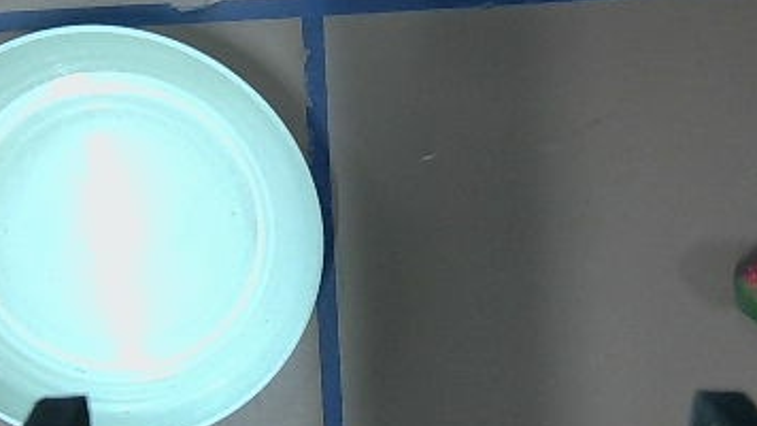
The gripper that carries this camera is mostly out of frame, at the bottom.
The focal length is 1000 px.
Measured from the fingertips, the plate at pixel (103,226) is 33 cm away.
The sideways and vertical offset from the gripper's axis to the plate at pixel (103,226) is 12 cm left and 5 cm down.
